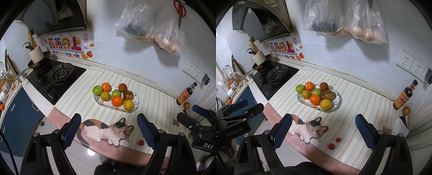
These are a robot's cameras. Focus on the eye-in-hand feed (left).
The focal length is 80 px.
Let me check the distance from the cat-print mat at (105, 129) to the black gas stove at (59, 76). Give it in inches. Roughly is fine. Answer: The 3D distance between the cat-print mat at (105, 129) and the black gas stove at (59, 76) comes to 21 inches.
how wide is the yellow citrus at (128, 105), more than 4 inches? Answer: nope
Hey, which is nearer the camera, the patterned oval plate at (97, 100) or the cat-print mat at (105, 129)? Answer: In this photo, of the patterned oval plate at (97, 100) and the cat-print mat at (105, 129), the one closer to the camera is the cat-print mat.
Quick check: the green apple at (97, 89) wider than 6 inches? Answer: nope
